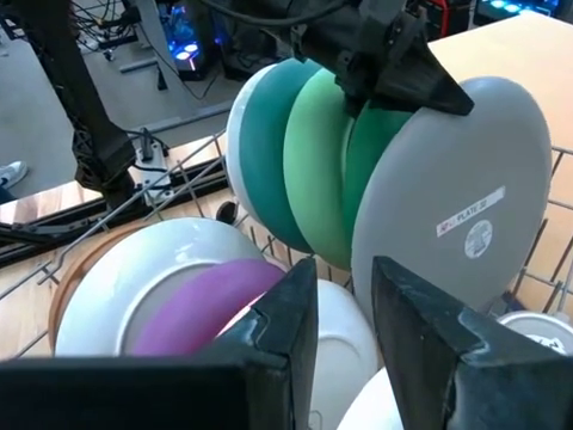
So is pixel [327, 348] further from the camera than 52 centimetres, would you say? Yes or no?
No
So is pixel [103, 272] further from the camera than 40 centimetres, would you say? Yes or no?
No
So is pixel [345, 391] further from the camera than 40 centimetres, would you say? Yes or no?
No
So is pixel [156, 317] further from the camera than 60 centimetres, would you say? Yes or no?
No
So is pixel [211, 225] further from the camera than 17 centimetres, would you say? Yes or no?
Yes
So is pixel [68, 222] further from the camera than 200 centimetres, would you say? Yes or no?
No
